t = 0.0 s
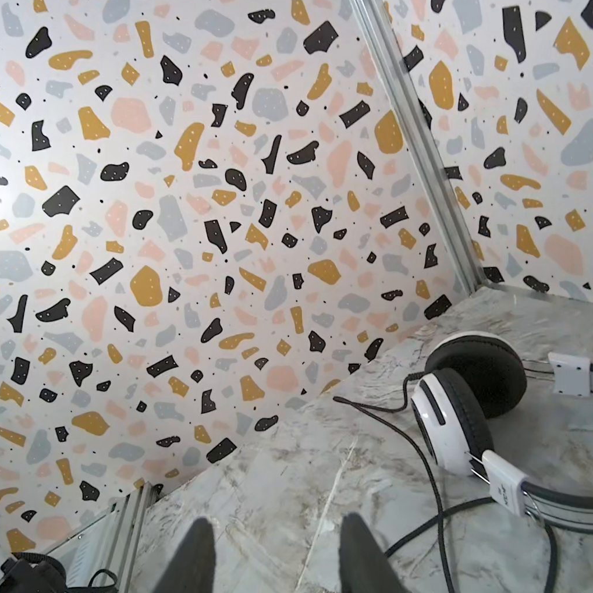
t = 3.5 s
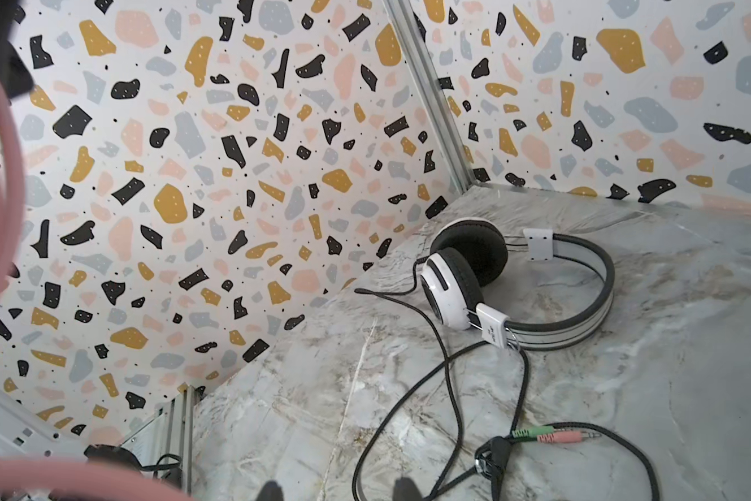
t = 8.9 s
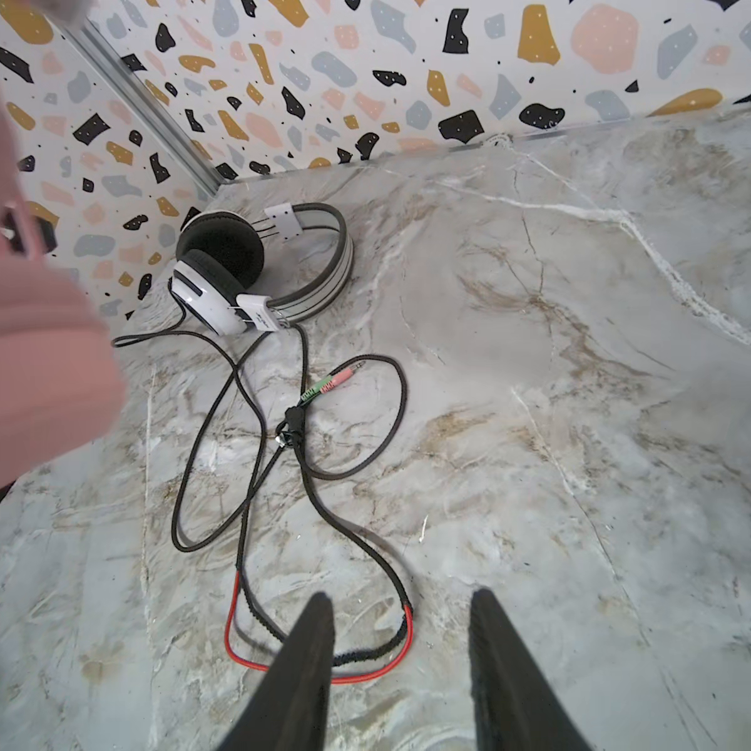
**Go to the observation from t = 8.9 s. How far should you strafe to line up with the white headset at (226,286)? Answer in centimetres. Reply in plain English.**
Best guess: 18.3 cm to the left.

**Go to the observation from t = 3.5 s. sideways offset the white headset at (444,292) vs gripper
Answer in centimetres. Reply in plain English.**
Estimate: 13.2 cm to the right.

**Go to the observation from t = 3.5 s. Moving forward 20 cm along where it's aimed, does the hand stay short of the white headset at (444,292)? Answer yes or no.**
yes

